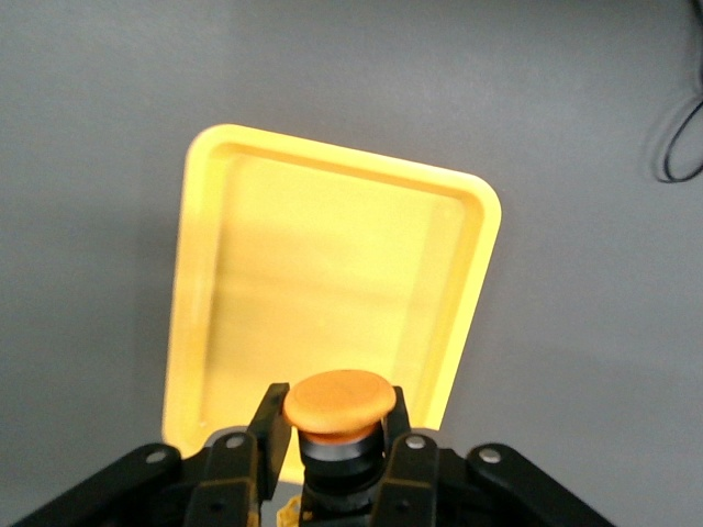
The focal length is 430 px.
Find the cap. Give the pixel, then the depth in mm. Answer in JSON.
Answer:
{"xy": [338, 399], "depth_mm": 136}

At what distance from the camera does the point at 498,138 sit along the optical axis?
0.366 m

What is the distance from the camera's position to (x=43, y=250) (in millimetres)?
400

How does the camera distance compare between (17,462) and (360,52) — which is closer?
(360,52)

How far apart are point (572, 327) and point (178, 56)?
0.434 metres

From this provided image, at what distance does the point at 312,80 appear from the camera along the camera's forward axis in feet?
1.170

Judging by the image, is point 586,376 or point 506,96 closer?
point 506,96

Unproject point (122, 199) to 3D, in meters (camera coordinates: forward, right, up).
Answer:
(0.386, -0.212, 0.060)

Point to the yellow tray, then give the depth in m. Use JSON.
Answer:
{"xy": [328, 264], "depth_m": 0.396}

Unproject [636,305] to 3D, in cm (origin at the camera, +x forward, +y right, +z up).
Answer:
(40.4, 27.0, -3.9)

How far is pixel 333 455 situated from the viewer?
13.0 centimetres

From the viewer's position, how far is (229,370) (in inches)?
16.79

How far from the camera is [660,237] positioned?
1.268 feet

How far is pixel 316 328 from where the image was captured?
413 millimetres

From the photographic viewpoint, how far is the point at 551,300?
404 mm

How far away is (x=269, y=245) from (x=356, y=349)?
13.2 cm

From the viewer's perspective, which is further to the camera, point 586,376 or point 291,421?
point 586,376

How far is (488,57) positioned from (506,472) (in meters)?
0.341

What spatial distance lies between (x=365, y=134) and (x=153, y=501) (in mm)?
320
